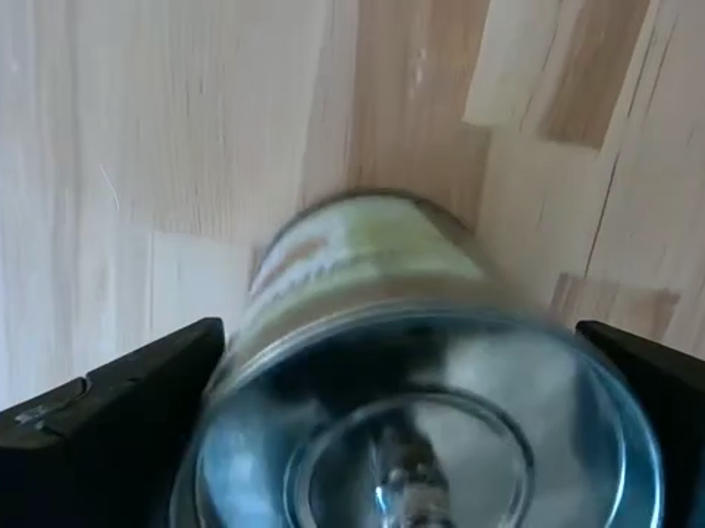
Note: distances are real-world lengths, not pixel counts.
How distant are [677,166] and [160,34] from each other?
159 millimetres

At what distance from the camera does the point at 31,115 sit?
13.8 cm

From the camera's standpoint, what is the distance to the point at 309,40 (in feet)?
0.44

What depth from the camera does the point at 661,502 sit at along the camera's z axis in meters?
0.08

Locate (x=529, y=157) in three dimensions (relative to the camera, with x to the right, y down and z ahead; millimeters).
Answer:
(54, -32, 144)

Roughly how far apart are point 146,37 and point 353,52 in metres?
0.06

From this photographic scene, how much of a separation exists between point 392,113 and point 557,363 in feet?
0.29

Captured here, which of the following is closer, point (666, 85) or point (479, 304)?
point (479, 304)

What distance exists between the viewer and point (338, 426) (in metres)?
0.08

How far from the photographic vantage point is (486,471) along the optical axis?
82mm

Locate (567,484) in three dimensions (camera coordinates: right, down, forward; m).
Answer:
(0.039, 0.040, 0.085)

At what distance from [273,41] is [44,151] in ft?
0.25

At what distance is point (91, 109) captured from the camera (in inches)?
5.43

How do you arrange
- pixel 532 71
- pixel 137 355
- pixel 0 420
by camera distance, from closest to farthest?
pixel 0 420, pixel 137 355, pixel 532 71

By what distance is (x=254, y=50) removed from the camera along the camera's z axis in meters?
0.13

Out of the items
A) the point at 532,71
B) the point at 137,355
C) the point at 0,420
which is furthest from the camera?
the point at 532,71

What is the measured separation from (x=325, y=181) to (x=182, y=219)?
4.6cm

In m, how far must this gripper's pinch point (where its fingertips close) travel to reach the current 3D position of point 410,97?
0.07

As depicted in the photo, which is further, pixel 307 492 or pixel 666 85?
pixel 666 85

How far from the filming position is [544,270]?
0.15m

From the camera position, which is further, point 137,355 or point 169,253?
point 169,253

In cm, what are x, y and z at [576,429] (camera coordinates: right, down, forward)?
(3.9, 2.9, 8.1)

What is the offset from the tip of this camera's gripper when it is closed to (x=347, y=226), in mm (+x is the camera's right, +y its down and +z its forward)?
(-13, -29, 10)

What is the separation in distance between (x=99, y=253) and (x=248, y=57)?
0.251 feet

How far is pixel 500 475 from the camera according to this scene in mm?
83

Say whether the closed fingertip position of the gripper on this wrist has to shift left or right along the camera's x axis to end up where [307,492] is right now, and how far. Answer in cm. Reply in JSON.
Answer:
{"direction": "left", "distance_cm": 2.0}

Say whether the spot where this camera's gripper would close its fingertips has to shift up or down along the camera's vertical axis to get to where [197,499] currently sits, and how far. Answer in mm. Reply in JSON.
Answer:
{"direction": "down", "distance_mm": 20}
